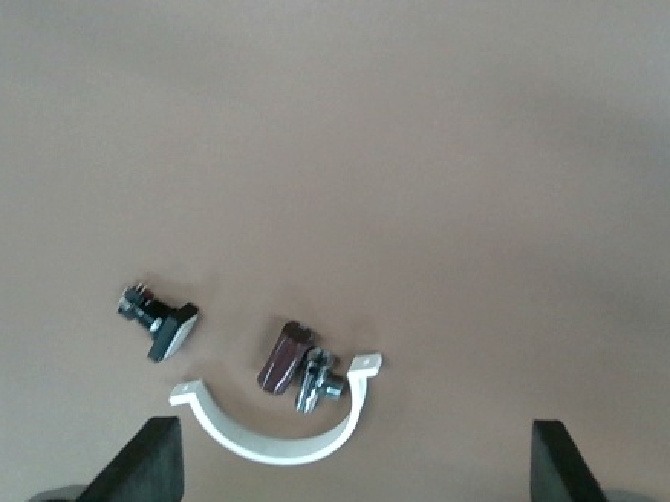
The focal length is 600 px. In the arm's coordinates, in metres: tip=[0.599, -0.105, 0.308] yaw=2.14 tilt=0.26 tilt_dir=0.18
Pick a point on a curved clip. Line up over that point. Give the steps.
Curved clip: pixel (268, 450)
Going straight down, the gripper lands at: (419, 177)
Gap right in the picture ≈ -0.144 m
Gap up in the picture ≈ -0.264 m
Picture right, in the arm's axes = (cos(yaw), sin(yaw)) = (cos(2.14), sin(2.14)) = (-0.539, 0.842)
Picture up, in the arm's axes = (-sin(yaw), cos(yaw)) = (-0.842, -0.539)
Move = gap right × picture right + gap up × picture up = -0.144 × (-0.539, 0.842) + (-0.264) × (-0.842, -0.539) = (0.300, 0.021) m
Target = tip + move = (0.599, -0.105) + (0.300, 0.021) = (0.899, -0.084) m
Distance to move = √(0.300² + 0.021²) = 0.301 m
Lined up to begin with (within 0.02 m)? 0.301 ≥ 0.02, so no
